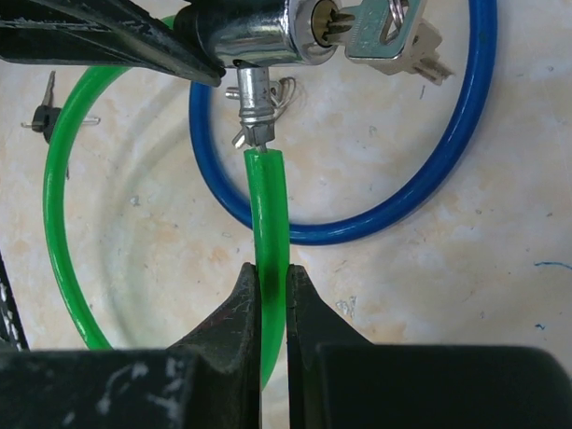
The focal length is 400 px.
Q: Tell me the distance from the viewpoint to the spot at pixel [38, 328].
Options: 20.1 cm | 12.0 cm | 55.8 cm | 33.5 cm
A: 33.5 cm
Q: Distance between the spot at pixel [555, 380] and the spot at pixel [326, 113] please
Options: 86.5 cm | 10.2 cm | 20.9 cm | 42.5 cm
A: 20.9 cm
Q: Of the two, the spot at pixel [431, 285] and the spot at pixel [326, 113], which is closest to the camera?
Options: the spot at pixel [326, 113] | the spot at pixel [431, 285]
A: the spot at pixel [431, 285]
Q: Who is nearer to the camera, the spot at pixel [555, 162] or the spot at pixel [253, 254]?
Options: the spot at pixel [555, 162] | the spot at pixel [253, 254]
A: the spot at pixel [555, 162]
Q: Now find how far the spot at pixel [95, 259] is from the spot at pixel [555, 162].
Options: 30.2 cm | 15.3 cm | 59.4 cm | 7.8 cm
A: 30.2 cm
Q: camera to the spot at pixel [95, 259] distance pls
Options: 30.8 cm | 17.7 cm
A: 30.8 cm
